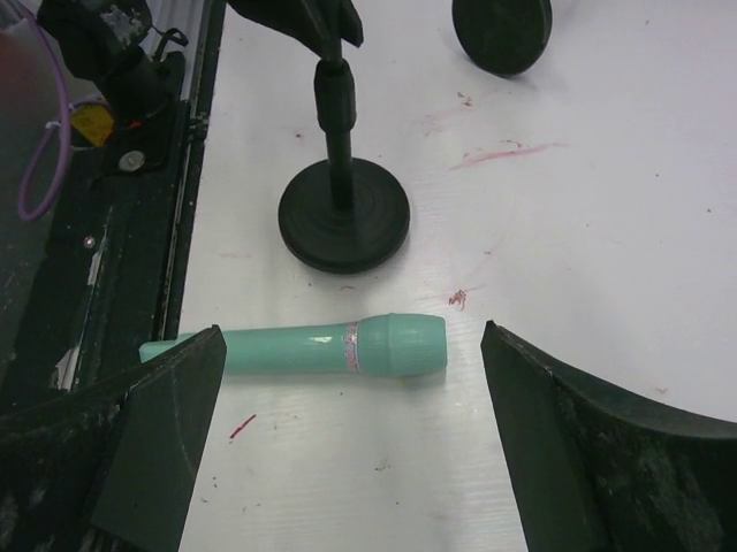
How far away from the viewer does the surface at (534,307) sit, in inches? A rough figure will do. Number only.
14
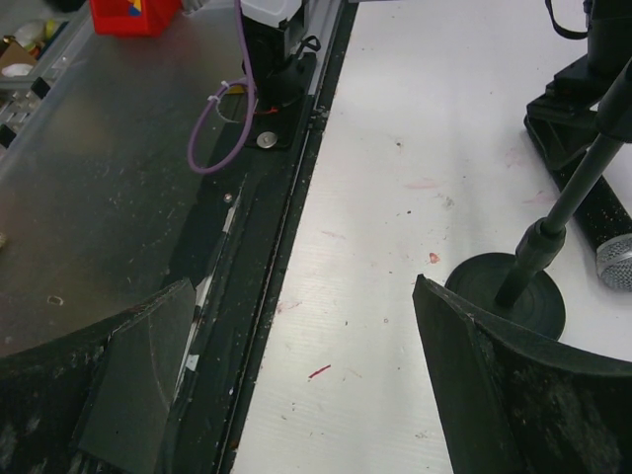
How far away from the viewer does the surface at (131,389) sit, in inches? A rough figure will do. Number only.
4
